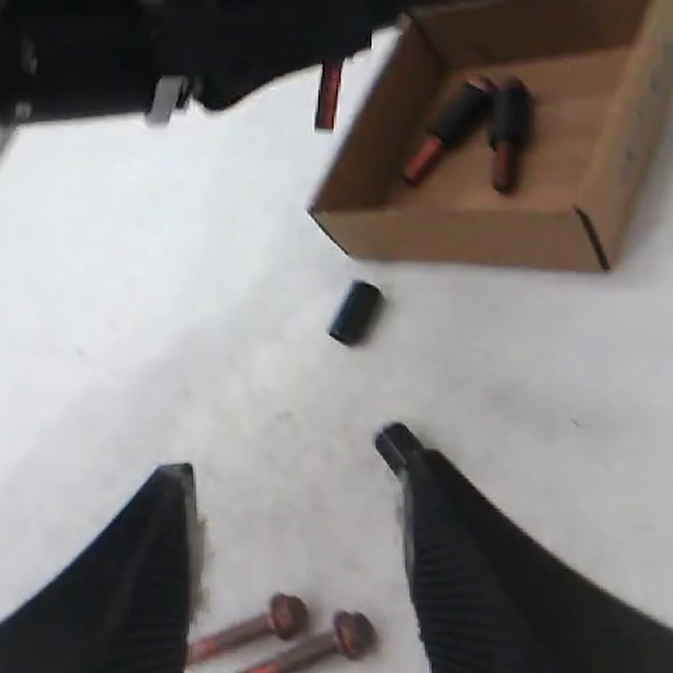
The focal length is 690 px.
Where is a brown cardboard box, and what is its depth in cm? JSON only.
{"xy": [597, 62], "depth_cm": 38.0}
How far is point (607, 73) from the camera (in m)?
0.372
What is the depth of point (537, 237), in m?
0.302
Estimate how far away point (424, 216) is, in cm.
32.6
